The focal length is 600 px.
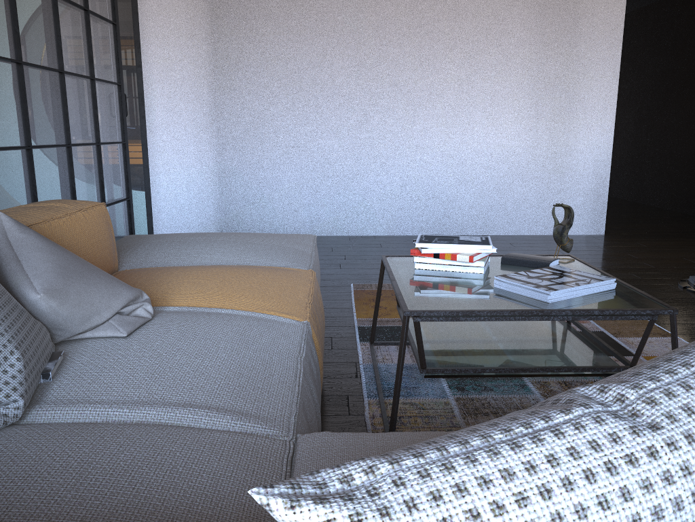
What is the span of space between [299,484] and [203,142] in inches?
197

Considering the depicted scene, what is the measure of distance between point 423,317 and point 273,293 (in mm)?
503

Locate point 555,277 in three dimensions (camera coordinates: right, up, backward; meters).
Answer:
(0.65, -0.04, -1.89)

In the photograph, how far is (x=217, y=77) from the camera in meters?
4.95

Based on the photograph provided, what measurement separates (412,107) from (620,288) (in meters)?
3.46

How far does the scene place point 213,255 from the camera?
252cm

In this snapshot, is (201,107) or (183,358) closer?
(183,358)

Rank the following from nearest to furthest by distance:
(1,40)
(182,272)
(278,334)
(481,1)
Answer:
1. (278,334)
2. (182,272)
3. (1,40)
4. (481,1)

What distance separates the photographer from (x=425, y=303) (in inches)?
67.8

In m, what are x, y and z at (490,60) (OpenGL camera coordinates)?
(1.18, 1.69, -4.97)

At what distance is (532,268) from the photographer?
216cm

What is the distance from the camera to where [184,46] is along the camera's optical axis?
4.89 meters

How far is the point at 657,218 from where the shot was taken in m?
6.31

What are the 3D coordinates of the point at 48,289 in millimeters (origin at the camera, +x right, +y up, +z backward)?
(-619, -52, -1247)

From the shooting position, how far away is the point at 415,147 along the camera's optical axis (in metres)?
5.11

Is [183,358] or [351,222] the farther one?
[351,222]

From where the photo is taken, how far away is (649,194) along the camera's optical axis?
24.3ft

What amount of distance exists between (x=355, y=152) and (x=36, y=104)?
273 centimetres

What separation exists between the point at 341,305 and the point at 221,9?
2992 mm

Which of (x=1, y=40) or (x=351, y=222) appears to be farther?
(x=351, y=222)

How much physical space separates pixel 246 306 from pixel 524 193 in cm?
399

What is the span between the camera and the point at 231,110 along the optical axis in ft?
16.4

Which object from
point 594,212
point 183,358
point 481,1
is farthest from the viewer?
point 594,212
